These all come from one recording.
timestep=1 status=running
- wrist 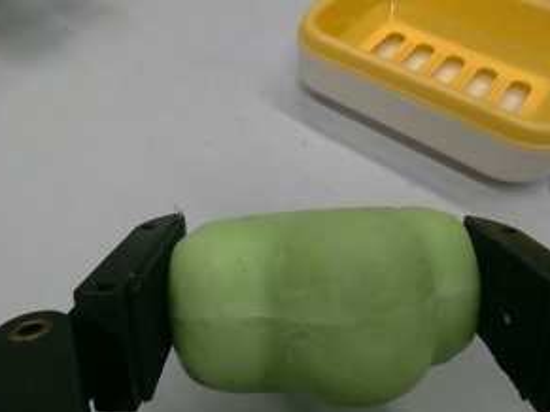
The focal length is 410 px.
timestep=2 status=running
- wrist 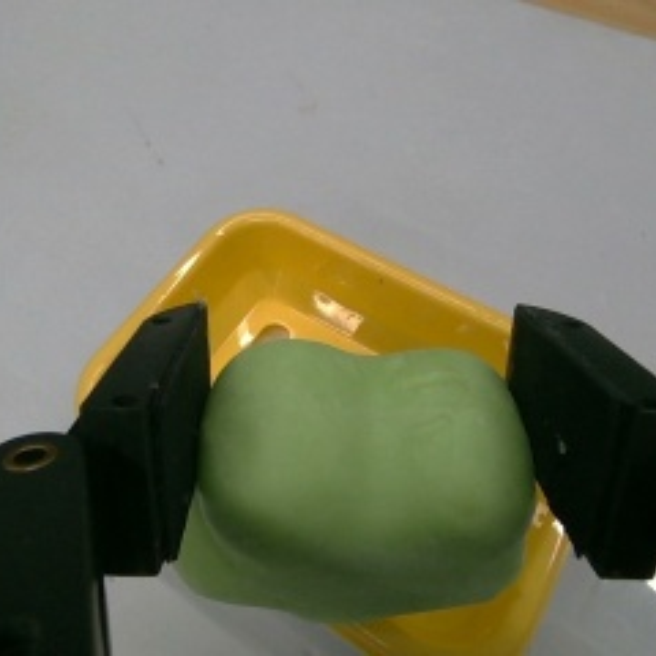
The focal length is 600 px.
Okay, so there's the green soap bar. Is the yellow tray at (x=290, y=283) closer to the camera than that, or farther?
Farther.

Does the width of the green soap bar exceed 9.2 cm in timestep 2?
Nope.

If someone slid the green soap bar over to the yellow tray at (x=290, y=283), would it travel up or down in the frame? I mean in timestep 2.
Up.

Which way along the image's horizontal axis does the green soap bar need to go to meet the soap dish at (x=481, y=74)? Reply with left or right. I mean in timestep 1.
Right.

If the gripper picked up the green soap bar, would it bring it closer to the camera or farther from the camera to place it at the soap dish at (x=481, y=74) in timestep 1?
Farther.

